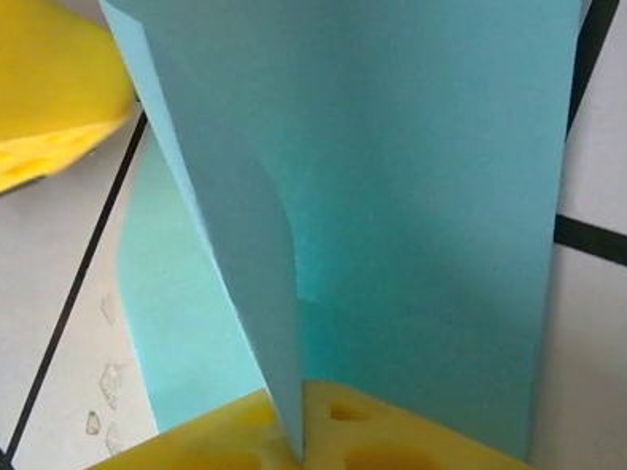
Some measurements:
The real-world distance between the point at (290, 191) and the point at (13, 67) is approximately 2.0 inches.
In this photo, of the point at (330, 448) and the point at (298, 171), the more distant one is the point at (298, 171).
In this image, the depth of the point at (290, 191) is roughly 4.6 inches.
The point at (475, 16) lies at roughly 4.0 inches from the camera.
The estimated depth of the point at (163, 199) from the camera is 5.6 inches.
